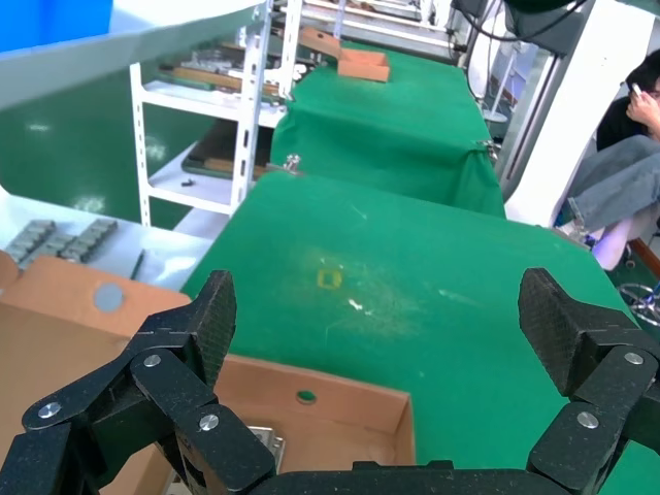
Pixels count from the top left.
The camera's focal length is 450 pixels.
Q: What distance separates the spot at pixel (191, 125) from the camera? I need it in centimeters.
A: approximately 263.1 centimeters
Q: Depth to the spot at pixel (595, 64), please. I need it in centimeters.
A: approximately 149.7 centimeters
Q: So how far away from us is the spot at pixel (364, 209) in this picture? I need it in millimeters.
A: approximately 735 millimeters
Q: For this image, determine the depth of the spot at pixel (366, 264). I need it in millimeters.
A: approximately 607 millimeters
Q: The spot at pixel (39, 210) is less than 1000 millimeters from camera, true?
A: yes
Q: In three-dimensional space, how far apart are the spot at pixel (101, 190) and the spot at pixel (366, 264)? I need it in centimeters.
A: approximately 181.8 centimeters
